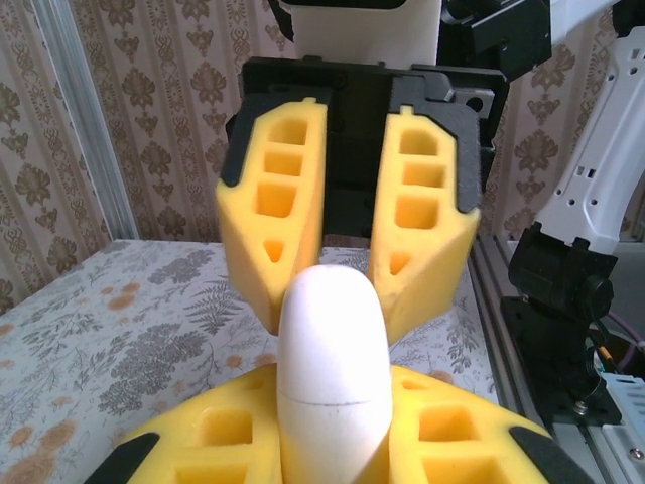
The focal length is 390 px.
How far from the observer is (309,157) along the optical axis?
10.7 cm

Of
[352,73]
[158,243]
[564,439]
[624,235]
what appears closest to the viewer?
[352,73]

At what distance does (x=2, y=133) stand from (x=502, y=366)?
796mm

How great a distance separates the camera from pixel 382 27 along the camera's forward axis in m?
0.13

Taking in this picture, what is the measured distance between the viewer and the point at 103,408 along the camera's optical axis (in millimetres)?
422

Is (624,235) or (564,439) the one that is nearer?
(564,439)

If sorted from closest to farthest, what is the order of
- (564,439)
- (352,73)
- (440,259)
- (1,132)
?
1. (440,259)
2. (352,73)
3. (564,439)
4. (1,132)

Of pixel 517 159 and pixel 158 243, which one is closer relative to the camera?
pixel 517 159

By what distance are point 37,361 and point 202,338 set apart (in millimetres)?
207

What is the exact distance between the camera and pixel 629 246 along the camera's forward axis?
660mm

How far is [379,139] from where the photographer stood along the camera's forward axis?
142 mm

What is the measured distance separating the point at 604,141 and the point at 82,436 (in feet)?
1.88

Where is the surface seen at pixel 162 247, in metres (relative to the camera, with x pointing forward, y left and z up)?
(0.778, 0.324, -0.010)

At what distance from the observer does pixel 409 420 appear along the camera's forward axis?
0.06 m

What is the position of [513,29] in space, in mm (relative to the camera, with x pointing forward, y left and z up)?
(203, -98, 111)

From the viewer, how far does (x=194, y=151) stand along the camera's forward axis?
0.76 metres

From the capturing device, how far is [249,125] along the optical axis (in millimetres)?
114

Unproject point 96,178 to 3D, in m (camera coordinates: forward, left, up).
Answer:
(0.795, 0.469, 0.130)

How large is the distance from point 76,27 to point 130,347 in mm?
584

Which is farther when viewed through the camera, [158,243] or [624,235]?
[158,243]

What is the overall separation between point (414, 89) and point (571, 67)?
0.62 metres

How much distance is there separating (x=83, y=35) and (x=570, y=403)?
3.010ft

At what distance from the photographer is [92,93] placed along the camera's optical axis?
2.423 feet
